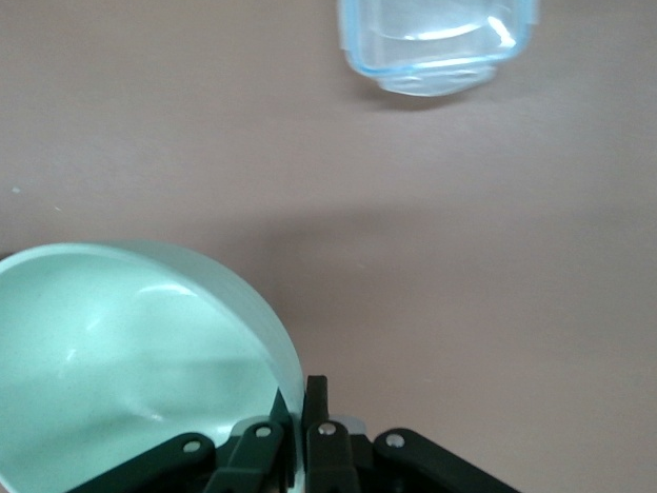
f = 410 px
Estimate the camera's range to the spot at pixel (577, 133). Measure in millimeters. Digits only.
353
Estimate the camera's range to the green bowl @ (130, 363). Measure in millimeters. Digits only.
182
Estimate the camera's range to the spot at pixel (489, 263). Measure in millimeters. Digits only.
388
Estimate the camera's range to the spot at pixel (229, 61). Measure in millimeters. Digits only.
403
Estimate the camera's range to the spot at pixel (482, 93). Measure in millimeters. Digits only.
363
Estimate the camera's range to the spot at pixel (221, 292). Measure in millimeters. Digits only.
135
